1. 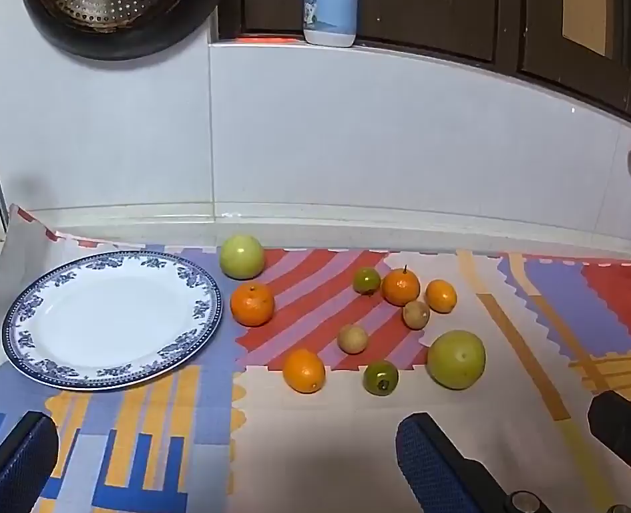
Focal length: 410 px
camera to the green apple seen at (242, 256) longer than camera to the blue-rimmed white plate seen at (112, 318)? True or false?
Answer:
true
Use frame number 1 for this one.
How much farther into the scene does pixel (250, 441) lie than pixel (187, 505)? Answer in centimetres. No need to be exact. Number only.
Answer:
5
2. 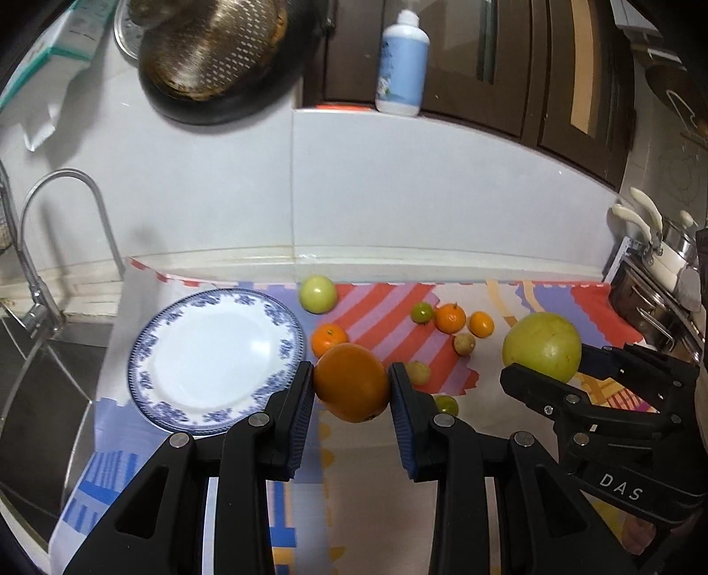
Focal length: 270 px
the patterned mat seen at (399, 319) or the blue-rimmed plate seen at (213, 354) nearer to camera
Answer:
blue-rimmed plate
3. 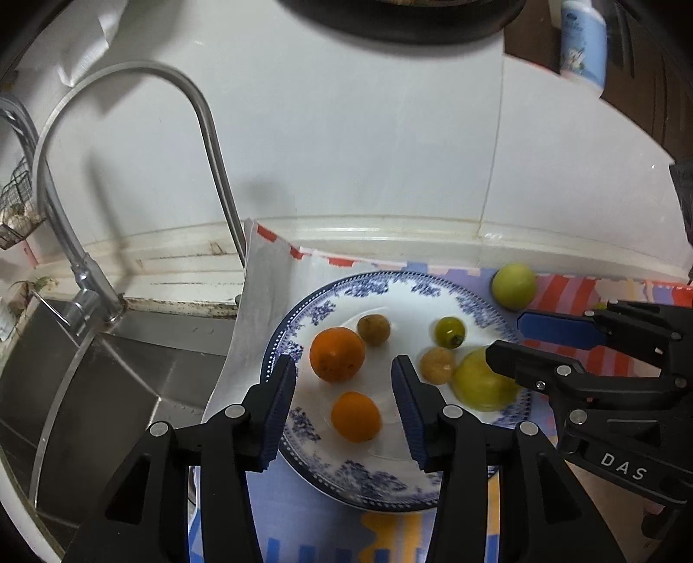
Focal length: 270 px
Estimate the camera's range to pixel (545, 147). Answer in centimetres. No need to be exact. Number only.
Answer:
18
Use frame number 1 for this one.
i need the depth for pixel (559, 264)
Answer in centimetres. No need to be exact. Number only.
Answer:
54
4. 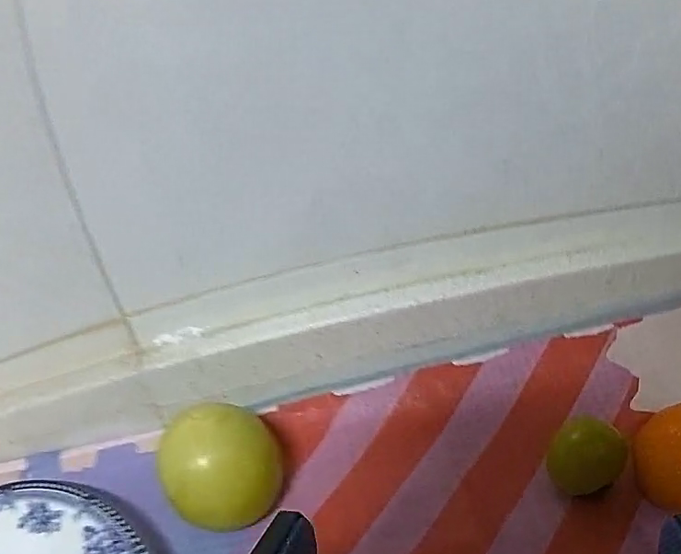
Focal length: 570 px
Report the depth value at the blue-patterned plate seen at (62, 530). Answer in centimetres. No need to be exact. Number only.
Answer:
21
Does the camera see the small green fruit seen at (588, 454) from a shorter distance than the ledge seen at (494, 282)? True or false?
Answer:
true
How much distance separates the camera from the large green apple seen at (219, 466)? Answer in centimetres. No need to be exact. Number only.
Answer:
19
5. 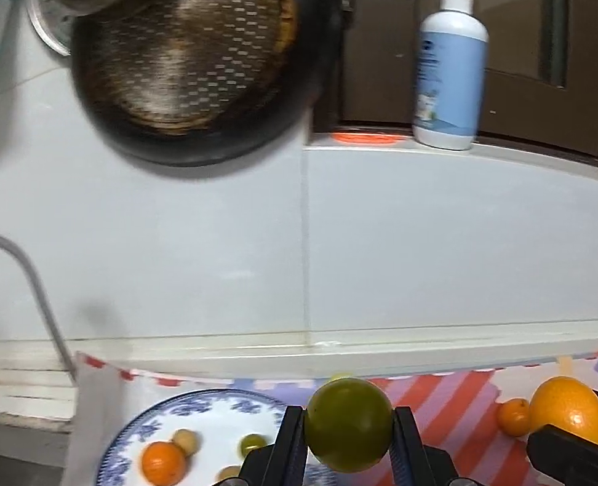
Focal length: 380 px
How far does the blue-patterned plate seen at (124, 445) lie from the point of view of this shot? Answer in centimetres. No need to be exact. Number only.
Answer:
30
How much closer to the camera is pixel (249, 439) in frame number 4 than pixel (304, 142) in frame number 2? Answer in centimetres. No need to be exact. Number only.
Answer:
8
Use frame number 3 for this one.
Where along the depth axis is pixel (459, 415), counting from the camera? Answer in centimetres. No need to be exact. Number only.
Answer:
7
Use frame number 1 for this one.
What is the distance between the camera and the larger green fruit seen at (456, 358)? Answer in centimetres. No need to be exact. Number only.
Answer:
31
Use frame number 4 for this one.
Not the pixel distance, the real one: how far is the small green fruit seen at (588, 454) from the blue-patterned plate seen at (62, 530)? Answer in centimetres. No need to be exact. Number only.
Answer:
22
